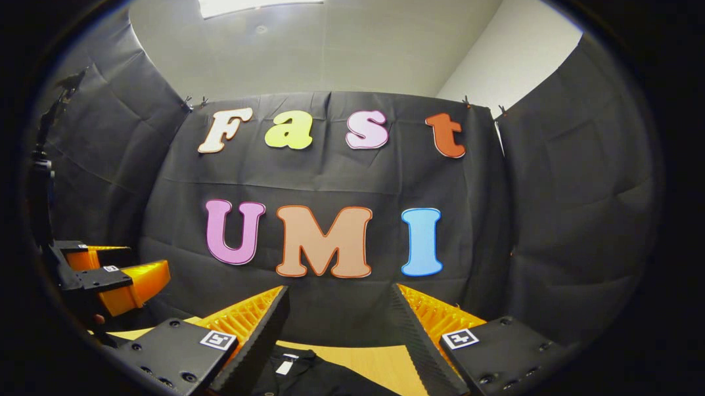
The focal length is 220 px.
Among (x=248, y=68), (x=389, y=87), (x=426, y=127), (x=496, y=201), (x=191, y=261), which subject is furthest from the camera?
(x=389, y=87)

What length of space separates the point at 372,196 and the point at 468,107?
0.85 m

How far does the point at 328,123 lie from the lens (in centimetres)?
98.8

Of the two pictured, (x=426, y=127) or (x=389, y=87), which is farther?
(x=389, y=87)

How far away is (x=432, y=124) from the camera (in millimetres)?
958

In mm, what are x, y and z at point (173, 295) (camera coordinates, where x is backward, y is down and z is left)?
(-634, 506, 824)

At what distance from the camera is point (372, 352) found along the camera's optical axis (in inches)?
24.20

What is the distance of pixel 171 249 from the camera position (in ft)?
2.35

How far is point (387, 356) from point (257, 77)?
9.218 ft

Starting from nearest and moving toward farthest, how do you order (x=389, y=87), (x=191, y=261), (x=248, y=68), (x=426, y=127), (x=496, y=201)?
(x=191, y=261) → (x=496, y=201) → (x=426, y=127) → (x=248, y=68) → (x=389, y=87)

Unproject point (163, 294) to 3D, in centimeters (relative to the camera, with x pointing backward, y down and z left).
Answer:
(-62.1, 51.7, 89.4)

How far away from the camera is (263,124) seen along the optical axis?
976mm

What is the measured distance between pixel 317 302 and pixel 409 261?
392mm

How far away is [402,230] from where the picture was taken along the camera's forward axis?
2.643ft

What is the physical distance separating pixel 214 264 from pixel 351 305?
0.58 m

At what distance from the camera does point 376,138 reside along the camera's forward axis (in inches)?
36.87

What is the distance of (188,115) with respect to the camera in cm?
101.2

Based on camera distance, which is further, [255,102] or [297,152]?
[255,102]

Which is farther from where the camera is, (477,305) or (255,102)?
(255,102)

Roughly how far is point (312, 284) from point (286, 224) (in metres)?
0.28

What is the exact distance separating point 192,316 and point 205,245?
41.4 centimetres

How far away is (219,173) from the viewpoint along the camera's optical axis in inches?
34.03

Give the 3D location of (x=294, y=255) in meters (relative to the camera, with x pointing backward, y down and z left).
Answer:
(-0.765, 0.242, 0.214)
